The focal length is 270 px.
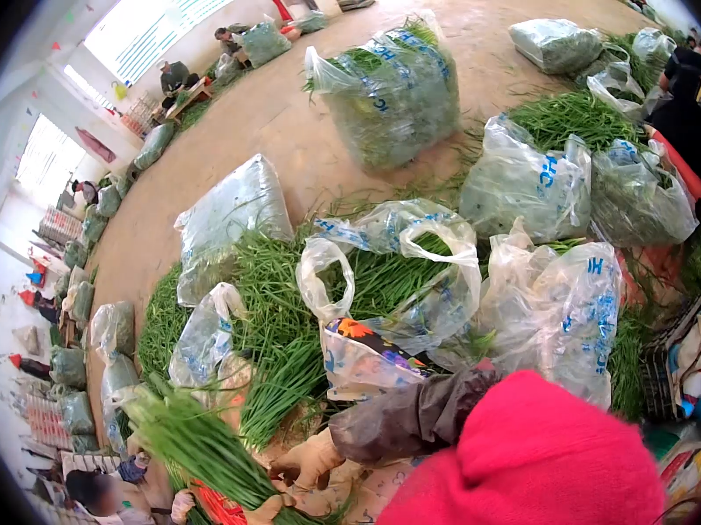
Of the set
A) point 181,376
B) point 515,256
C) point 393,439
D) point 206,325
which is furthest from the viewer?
point 206,325

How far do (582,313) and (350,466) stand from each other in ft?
2.38

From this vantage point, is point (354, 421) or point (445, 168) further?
point (445, 168)

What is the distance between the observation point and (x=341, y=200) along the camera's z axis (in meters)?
1.26

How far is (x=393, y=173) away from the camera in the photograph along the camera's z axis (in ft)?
3.96

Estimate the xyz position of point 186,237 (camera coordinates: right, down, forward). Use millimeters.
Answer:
(-806, -124, 1138)

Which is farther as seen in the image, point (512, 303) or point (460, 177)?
point (460, 177)

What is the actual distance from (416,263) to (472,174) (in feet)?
1.37

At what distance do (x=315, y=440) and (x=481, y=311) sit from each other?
22.21 inches

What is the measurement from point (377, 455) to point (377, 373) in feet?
0.56

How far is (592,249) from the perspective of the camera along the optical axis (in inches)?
19.88

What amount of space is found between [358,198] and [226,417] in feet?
3.45

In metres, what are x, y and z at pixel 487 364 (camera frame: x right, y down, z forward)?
(0.291, 0.218, 0.490)

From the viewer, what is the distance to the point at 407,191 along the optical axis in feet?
3.79

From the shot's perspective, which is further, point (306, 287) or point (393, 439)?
point (306, 287)

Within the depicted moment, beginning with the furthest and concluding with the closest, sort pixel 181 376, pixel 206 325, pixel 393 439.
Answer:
pixel 206 325, pixel 181 376, pixel 393 439

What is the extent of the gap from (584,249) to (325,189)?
115.9 centimetres

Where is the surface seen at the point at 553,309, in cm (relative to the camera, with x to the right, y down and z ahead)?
(56.7, 13.1, 58.8)

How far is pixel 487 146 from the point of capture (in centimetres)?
76.5

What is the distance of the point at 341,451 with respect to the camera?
0.31 m

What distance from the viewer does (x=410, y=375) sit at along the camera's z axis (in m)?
0.45

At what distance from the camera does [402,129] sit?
38.61 inches

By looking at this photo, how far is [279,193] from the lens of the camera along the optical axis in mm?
1179
